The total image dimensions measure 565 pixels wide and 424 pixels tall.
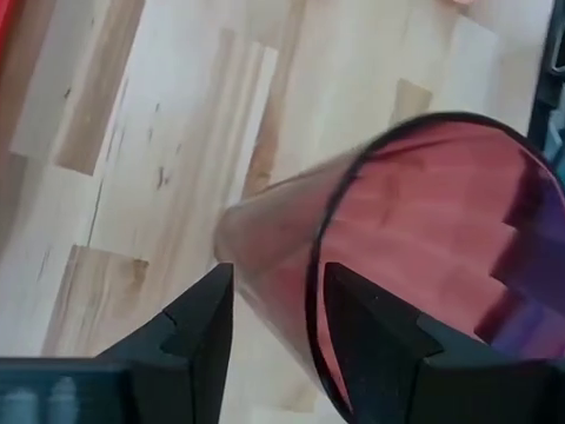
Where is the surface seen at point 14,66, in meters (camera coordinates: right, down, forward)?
(-0.144, -0.078, 0.192)

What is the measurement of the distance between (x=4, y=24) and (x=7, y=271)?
0.129m

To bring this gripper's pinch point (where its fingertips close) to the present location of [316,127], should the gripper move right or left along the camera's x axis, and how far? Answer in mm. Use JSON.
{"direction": "right", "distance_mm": 22}

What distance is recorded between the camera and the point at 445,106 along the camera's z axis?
309 millimetres

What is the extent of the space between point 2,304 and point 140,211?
0.285ft

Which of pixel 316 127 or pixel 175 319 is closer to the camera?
pixel 175 319

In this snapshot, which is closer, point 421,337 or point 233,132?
point 421,337

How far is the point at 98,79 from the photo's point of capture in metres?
0.209

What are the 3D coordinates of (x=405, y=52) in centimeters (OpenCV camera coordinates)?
(9.2, -12.0, 29.5)

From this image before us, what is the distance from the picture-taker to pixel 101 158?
0.209 m

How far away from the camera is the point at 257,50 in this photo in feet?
0.813

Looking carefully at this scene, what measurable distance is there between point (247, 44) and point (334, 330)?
0.206 meters

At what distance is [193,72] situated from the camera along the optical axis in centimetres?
23.1

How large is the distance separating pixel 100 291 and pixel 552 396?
0.214 meters

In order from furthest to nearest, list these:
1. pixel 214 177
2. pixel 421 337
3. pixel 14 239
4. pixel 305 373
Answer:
pixel 305 373, pixel 214 177, pixel 14 239, pixel 421 337

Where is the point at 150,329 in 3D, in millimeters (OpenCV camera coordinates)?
(-23, 21, 65)

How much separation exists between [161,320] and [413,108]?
277mm

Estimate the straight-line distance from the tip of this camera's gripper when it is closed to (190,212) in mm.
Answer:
133

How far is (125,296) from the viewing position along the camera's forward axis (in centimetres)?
21.3

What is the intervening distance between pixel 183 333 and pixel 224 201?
177mm

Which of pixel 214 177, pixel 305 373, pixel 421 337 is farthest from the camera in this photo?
pixel 305 373

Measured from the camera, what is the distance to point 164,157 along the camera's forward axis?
8.78 inches

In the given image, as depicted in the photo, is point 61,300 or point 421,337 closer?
point 421,337

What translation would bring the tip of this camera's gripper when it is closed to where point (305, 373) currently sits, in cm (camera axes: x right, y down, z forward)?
(1.5, 9.0, 15.0)

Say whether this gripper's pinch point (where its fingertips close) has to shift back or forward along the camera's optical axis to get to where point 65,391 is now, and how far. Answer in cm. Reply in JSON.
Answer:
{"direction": "back", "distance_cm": 7.6}

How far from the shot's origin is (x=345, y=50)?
274mm

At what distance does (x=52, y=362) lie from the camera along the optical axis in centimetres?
3.3
